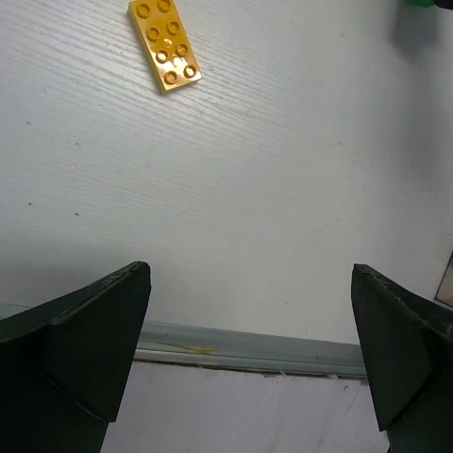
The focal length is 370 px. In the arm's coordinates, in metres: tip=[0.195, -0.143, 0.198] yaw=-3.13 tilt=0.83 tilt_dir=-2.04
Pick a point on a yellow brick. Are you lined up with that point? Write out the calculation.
Yellow brick: at (157, 19)
Spot straight below the gripper: (157, 215)
Gap right in the picture ≈ 0.002 m
Gap up in the picture ≈ 0.148 m
Picture right, in the arm's axes = (cos(yaw), sin(yaw)) = (cos(-3.13), sin(-3.13)) = (-1.000, -0.012)
Picture up, in the arm's axes = (-sin(yaw), cos(yaw)) = (0.012, -1.000)
Move = gap right × picture right + gap up × picture up = 0.002 × (-1.000, -0.012) + 0.148 × (0.012, -1.000) = (0.000, -0.148) m
Goal = tip + move = (0.195, -0.143) + (0.000, -0.148) = (0.195, -0.291) m
Distance to move = √(0.000² + (-0.148)²) = 0.148 m
Lined up (within 0.02 m)? 0.148 ≥ 0.02, so no
